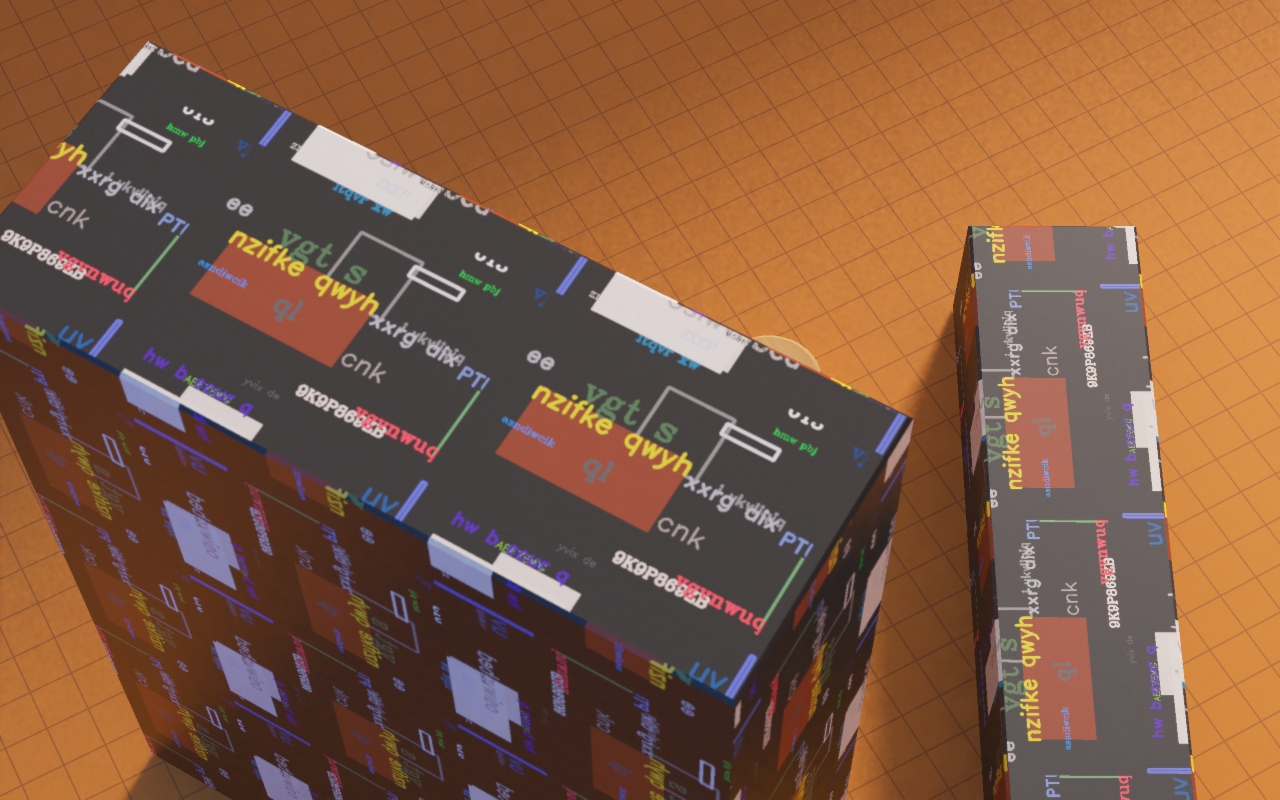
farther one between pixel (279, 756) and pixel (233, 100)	pixel (279, 756)
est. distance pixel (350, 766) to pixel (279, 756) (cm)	3
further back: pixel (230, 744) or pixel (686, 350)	pixel (230, 744)
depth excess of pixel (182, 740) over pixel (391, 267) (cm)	16
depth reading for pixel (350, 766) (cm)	53
